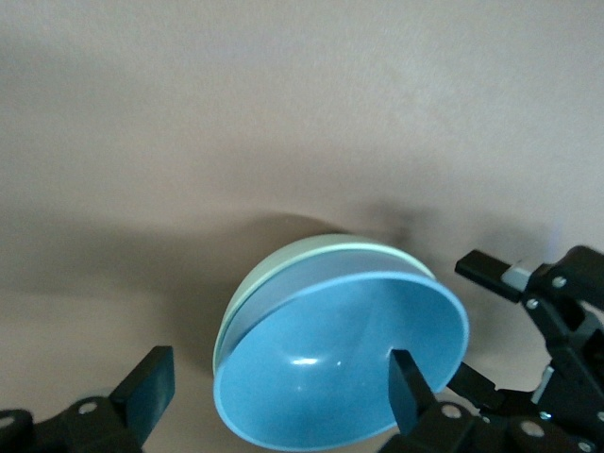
(1) How far in front of the tool tip does the green bowl at (326,243) sit along the gripper's axis, ignoring sideways offset? Report lengths in metres. Format: JSON
Solution: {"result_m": 0.030}
(2) Give me the in-plane correction for aiming the gripper at the green bowl at (326,243). Report lengths in metres. Format: JSON Count right and down as positive.
Solution: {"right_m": 0.021, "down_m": -0.053}
(3) How should I move — left/right, up/down — so the gripper aims at the blue bowl at (339,369)? Report lengths in metres. Format: JSON Use signs: + is right and down.
Solution: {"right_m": 0.034, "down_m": 0.040}
(4) Please estimate how far the blue bowl at (339,369) lies ahead of the gripper tips along its pointing axis. Report lengths in metres. Format: JSON
Solution: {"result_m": 0.083}
